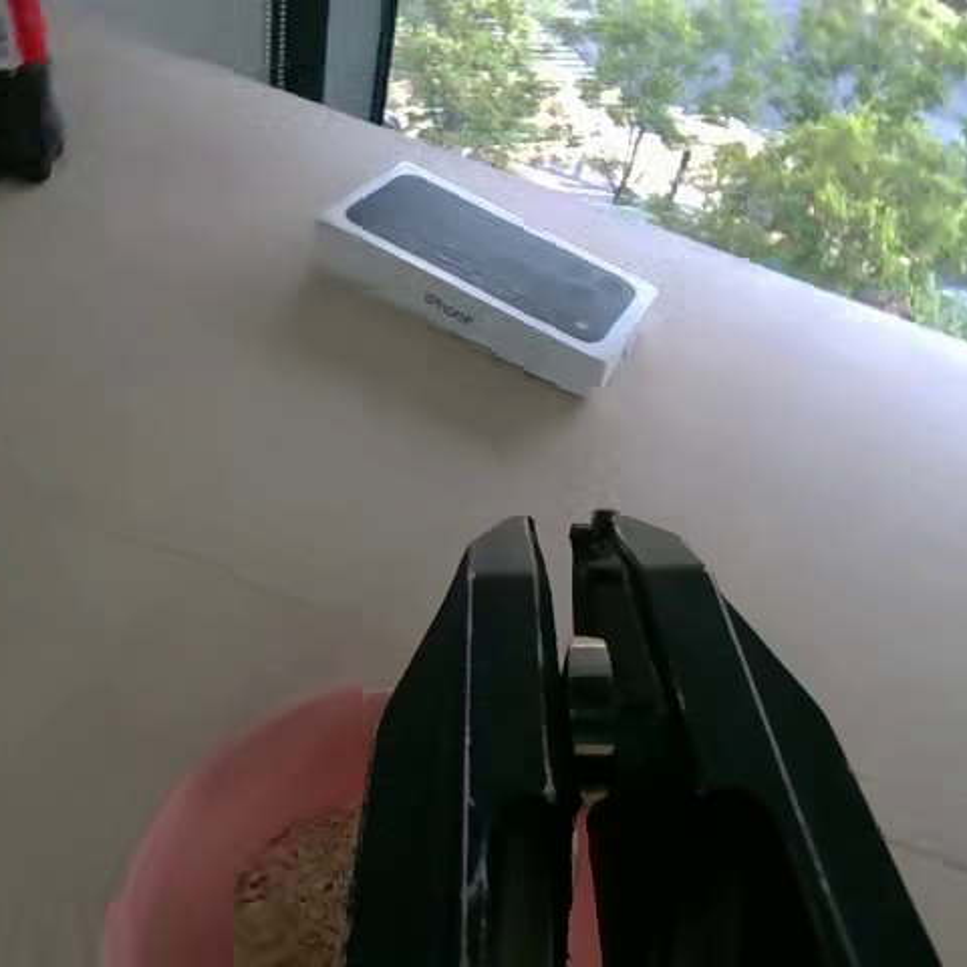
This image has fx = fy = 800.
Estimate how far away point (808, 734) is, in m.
0.064
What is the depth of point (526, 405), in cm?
41.7
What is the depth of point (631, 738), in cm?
6.4
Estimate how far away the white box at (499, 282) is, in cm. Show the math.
True size ≈ 18.4 cm
Edges: (338, 202), (626, 346)
Apparent size = √((626 − 338)² + (346 − 202)²) = 322 px
Distance from the camera = focal length × true size / apparent size = 800 × 18.4 / 322 = 45.7 cm
